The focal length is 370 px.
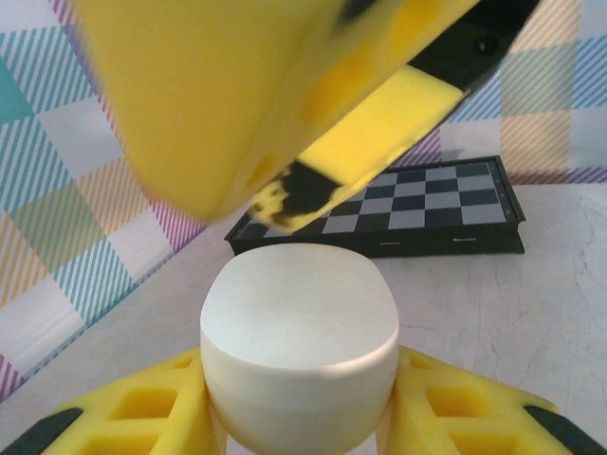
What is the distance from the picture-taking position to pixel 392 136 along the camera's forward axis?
4.07 inches

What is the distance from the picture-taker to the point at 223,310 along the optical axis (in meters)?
0.073

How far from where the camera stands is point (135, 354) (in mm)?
410

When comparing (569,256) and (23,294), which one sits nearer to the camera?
(569,256)

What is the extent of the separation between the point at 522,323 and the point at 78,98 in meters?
0.575

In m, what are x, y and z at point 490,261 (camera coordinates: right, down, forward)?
(0.206, 0.035, 0.396)

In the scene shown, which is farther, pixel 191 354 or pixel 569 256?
pixel 569 256

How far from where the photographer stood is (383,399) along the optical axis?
6.7cm

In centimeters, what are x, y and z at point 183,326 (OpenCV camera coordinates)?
(-13.3, 11.4, 43.1)

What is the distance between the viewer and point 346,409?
0.061m

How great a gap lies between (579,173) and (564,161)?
28 mm

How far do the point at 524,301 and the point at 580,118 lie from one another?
0.338 metres

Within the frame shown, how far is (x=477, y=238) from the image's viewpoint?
39.7 cm

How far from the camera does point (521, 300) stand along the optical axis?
13.32 inches

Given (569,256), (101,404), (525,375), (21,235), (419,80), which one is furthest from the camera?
(21,235)

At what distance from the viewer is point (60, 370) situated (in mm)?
418

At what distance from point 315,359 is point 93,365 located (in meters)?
0.442

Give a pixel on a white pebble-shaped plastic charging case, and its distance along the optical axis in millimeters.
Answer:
[298, 350], 61 millimeters

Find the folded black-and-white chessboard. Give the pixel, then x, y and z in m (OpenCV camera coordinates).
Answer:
(418, 214), at (0.141, -0.016, 0.435)
